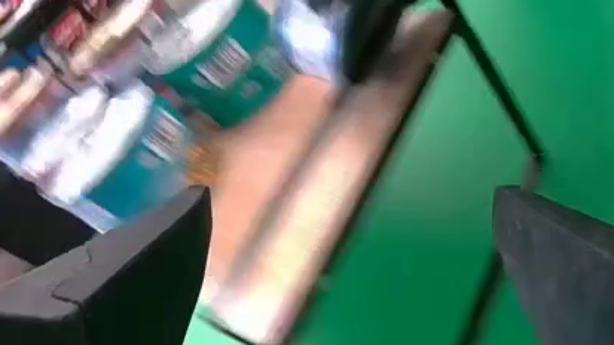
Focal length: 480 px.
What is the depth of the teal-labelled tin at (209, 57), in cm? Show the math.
Physical size ≈ 7.8 cm
Opposite edges: (176, 91), (260, 7)
Size in pixels = sqrt((260 - 176)^2 + (91 - 7)^2) = 119 px
Distance from the camera = focal length * physical size / size in pixels = 480 * 7.8 / 119 = 31.5 cm
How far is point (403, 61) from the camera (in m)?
0.259
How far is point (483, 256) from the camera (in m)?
0.324
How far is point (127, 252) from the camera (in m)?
0.072
